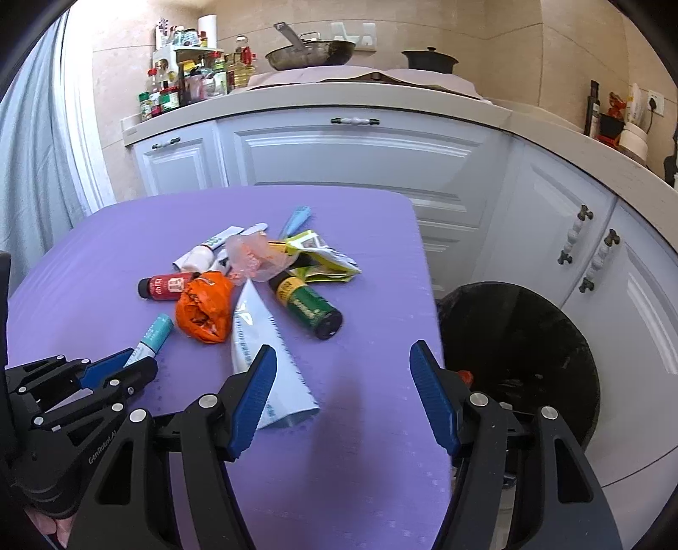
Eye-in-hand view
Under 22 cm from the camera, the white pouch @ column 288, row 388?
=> Yes
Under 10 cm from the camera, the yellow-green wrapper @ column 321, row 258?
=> No
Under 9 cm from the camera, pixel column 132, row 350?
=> No
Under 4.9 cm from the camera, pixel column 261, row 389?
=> No
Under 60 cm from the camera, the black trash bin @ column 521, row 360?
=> Yes
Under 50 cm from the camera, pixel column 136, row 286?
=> Yes
